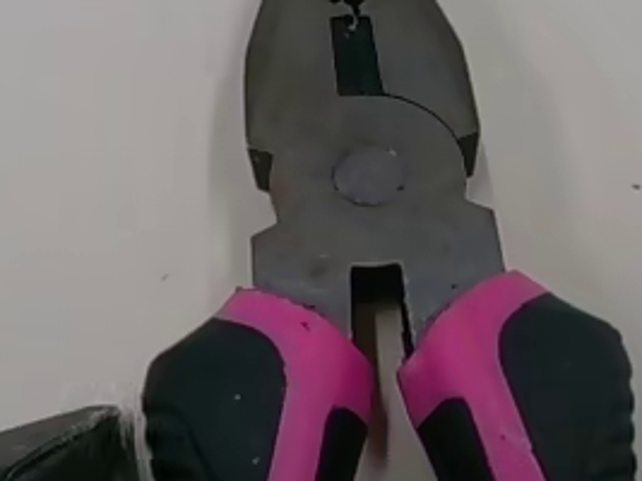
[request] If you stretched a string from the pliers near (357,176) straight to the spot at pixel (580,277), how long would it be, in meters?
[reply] 0.029 meters
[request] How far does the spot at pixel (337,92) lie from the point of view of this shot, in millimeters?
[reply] 109 millimeters
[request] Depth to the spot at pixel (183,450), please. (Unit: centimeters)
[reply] 8.5 centimeters
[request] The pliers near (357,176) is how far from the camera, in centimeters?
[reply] 10.3 centimeters
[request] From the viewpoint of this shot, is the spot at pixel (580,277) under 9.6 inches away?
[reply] Yep
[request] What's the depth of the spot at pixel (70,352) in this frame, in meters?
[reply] 0.108 meters
